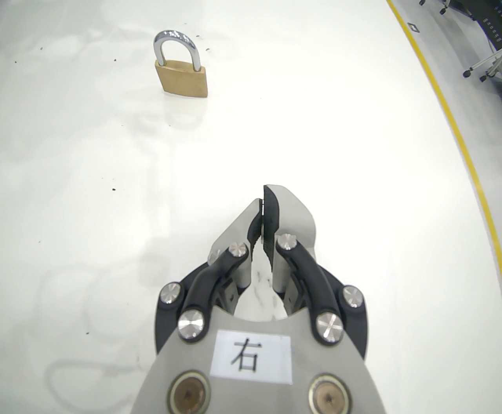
Operator: please estimate depth for the brass lock
A rough figure will do.
Robot: ~178 mm
Operator: How long is the brass lock, measured along its longest visible side? A rough figure will do.
Robot: ~60 mm
